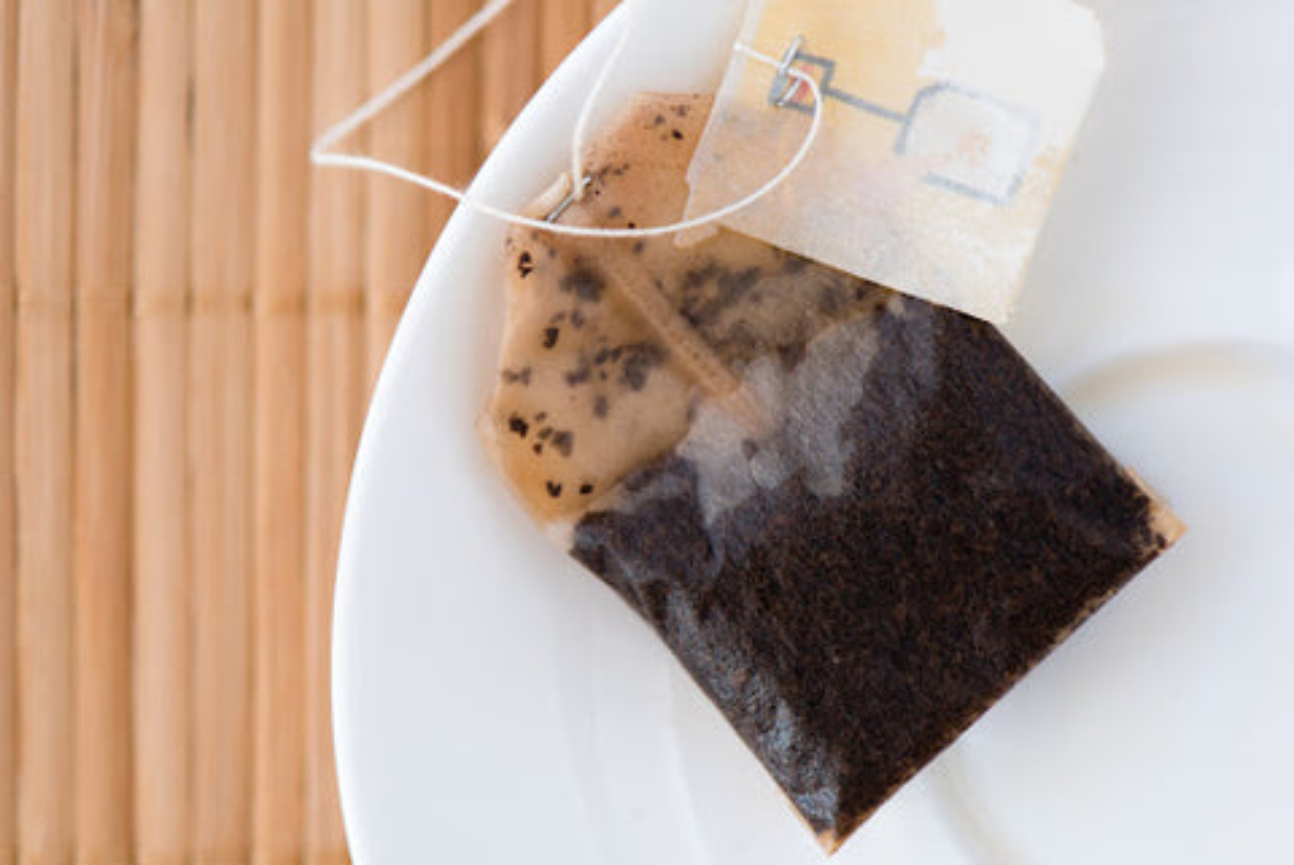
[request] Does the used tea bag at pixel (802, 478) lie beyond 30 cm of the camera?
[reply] no
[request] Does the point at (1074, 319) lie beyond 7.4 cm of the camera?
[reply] yes
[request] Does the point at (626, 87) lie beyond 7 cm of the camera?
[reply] yes
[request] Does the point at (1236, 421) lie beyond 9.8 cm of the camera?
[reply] yes
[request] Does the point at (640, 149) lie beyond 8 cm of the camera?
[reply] yes
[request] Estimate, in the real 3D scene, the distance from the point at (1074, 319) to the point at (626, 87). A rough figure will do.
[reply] The distance is about 2 in.
